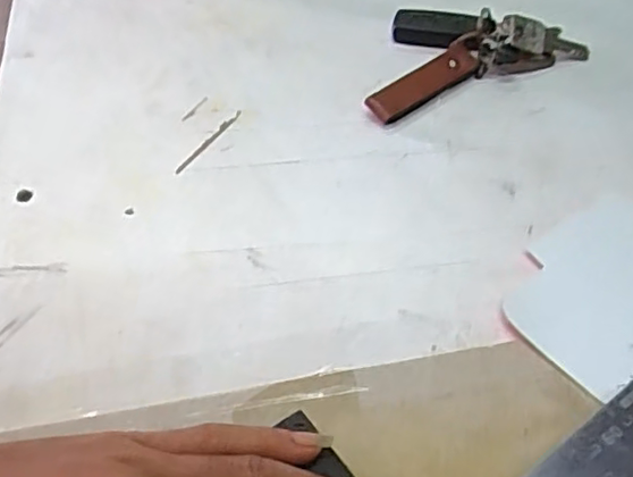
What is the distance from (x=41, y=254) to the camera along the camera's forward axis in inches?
14.01

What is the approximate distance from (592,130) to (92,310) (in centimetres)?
28.9

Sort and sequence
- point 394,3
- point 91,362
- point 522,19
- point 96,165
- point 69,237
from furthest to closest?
point 394,3, point 522,19, point 96,165, point 69,237, point 91,362

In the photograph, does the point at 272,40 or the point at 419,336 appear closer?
the point at 419,336

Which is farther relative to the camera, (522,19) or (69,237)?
(522,19)

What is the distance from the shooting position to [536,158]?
0.39 metres

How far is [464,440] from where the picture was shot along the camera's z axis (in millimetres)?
278

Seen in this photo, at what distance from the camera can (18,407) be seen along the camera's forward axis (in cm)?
29.4

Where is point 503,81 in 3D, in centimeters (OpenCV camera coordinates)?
(11.6, -9.7, 43.8)

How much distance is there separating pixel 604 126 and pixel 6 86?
0.37m

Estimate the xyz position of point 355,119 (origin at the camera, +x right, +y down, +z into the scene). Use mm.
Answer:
(23, -70, 418)

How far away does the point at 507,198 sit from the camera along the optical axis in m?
0.37

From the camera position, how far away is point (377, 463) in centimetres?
27.0

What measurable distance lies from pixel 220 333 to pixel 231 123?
0.497 ft

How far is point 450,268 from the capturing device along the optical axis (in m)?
0.34

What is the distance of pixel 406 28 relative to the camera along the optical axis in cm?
46.5

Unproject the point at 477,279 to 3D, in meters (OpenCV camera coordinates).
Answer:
(0.076, 0.020, 0.337)

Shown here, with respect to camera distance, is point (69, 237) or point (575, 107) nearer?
point (69, 237)

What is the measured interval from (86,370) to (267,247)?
10.5 cm

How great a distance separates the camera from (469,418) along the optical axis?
285 millimetres

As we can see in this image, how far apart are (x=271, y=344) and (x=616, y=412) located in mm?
143

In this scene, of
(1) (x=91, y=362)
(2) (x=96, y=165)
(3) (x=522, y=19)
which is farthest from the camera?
(3) (x=522, y=19)

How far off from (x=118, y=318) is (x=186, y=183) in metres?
0.10
